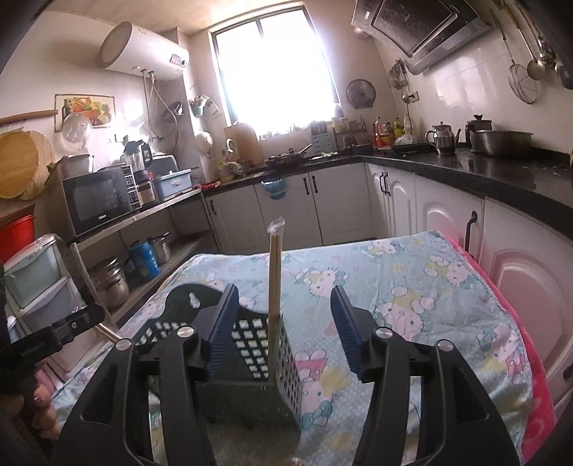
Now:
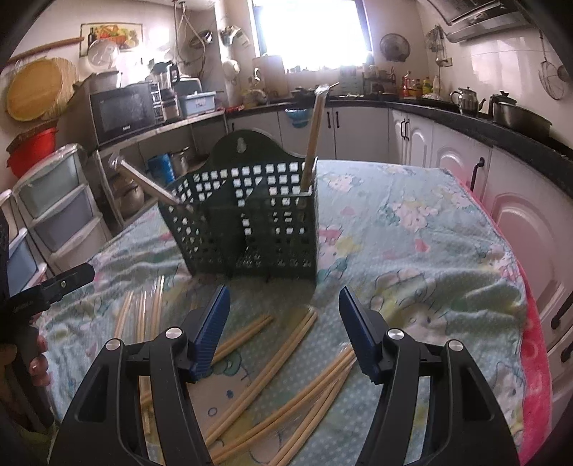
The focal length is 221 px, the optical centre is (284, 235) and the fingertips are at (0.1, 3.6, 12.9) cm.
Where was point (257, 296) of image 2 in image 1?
[242, 446]
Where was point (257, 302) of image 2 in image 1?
[243, 452]
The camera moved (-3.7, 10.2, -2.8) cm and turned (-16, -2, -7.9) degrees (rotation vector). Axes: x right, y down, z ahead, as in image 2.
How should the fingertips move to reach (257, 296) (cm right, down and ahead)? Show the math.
In image 1: (242, 446)
Lens distortion: too large to triangulate
Depth by eye ≈ 23.5 cm
Right of the camera ≈ -2.9 cm
Down from the camera ≈ 6.7 cm
Offset = (right, down, depth) − fingertips = (-2.9, 6.7, 23.5) − (0.1, 3.6, 12.9) = (-3.0, 3.1, 10.6) cm
Would the fingertips close on that exact spot? no
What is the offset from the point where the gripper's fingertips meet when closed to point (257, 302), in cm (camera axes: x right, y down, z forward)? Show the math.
In image 1: (243, 452)
Lens distortion: too large to triangulate
Depth by eye ≈ 22.9 cm
Right of the camera ≈ -2.9 cm
Down from the camera ≈ 7.2 cm
Offset = (right, down, depth) − fingertips = (-2.9, 7.2, 22.9) − (0.1, 3.6, 12.9) = (-3.0, 3.6, 10.0) cm
Would the fingertips close on that exact spot? no
